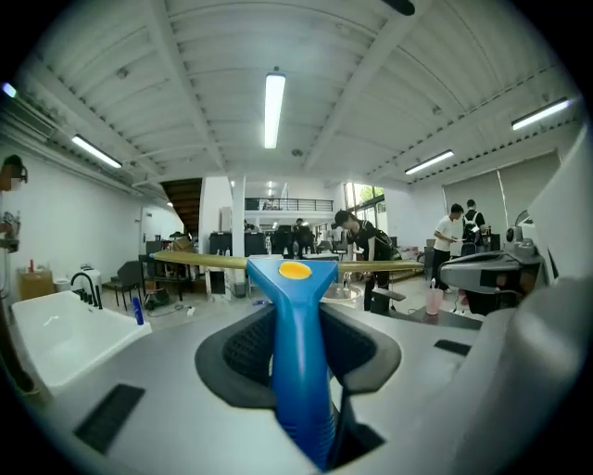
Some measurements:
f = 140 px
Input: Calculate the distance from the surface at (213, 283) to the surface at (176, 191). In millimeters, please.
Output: ~3217 millimeters
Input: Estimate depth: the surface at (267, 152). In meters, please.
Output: ~2.835 meters
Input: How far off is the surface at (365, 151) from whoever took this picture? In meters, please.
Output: ~2.756 meters
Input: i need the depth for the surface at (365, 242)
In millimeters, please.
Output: ~1664 millimeters
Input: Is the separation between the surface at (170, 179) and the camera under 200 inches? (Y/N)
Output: Y
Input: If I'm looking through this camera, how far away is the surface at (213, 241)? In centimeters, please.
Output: ~314.2 centimeters
